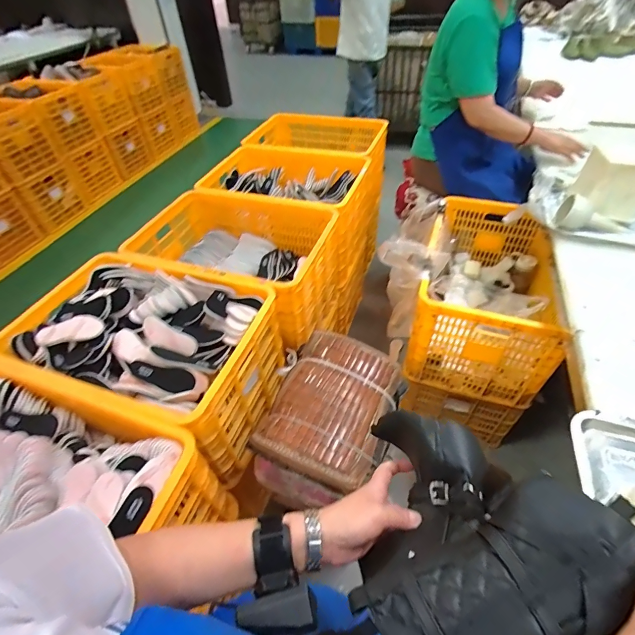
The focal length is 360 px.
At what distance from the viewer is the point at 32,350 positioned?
2.941ft

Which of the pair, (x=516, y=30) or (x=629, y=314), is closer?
(x=629, y=314)

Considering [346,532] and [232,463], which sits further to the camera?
[232,463]

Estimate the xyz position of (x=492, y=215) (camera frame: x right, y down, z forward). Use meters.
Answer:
(0.678, -0.397, 1.410)

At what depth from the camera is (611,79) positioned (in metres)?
1.98

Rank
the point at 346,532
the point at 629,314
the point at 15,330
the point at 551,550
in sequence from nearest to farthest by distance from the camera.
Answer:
the point at 551,550
the point at 346,532
the point at 629,314
the point at 15,330

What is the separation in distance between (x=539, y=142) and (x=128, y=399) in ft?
5.01

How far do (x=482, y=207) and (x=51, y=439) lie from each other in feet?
4.95

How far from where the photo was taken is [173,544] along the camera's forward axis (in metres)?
0.34

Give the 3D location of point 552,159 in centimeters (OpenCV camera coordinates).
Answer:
(88.5, -59.6, 136.9)

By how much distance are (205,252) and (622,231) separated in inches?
50.56

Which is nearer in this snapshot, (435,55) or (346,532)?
(346,532)

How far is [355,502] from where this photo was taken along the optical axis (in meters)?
0.37

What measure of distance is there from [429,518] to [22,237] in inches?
105.25

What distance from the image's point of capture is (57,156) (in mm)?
2239

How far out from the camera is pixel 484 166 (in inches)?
55.57

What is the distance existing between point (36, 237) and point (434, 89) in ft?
7.76

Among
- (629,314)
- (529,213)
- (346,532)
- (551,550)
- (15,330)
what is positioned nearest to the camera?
(551,550)

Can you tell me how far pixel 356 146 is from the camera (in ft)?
7.12

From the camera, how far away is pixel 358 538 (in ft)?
1.17

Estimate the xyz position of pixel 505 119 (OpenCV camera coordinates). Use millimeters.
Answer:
(631, -665, 1223)

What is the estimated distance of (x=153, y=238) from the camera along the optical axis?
4.014 feet

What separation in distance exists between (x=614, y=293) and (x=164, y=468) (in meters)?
1.02
